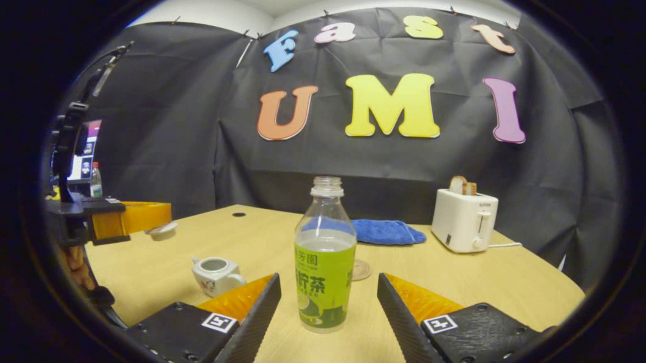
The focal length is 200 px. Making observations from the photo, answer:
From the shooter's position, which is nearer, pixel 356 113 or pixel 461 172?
pixel 461 172

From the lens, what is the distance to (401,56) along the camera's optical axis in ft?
2.12

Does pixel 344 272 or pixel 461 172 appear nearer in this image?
pixel 344 272

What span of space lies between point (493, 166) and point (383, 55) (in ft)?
2.33

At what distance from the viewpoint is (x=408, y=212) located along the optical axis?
65.8 cm

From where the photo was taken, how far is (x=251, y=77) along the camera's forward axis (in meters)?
1.04

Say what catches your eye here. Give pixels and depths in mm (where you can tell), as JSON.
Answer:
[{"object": "teapot lid", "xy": [161, 230]}, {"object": "round coaster", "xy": [361, 269], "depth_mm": 358}, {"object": "folded blue cloth", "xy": [385, 232], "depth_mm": 545}, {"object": "white toaster", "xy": [465, 220], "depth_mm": 370}, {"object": "water bottle", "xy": [324, 259]}, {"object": "counter", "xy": [489, 283]}]

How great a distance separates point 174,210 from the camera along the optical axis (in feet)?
2.50

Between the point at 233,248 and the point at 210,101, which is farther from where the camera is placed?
the point at 210,101

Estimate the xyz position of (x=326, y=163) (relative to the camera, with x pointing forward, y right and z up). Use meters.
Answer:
(0.781, 0.012, 0.082)

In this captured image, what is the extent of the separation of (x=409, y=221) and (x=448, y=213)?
0.23 metres

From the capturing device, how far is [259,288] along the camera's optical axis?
0.11 meters

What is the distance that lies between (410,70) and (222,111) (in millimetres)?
1124

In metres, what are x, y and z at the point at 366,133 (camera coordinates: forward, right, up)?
(0.715, 0.164, 0.210)

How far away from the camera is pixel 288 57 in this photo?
36.87 inches

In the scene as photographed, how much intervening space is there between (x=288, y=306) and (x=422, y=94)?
837 mm

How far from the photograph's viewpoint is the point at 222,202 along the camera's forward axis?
103.1 cm

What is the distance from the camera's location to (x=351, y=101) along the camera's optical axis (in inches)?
29.31
